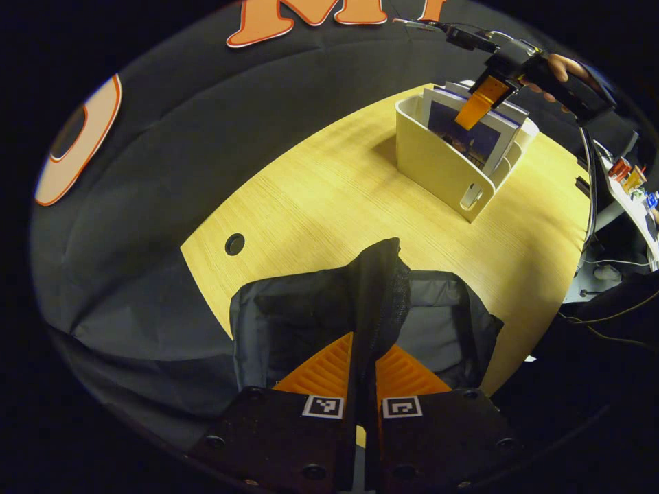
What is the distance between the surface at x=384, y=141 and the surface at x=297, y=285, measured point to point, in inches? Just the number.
18.2
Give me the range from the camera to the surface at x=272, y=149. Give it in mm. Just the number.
497
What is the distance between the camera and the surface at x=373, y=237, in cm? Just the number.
41.6
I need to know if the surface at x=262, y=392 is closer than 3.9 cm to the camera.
no
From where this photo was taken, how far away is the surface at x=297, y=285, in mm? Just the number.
365
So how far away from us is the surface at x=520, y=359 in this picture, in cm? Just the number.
25.1
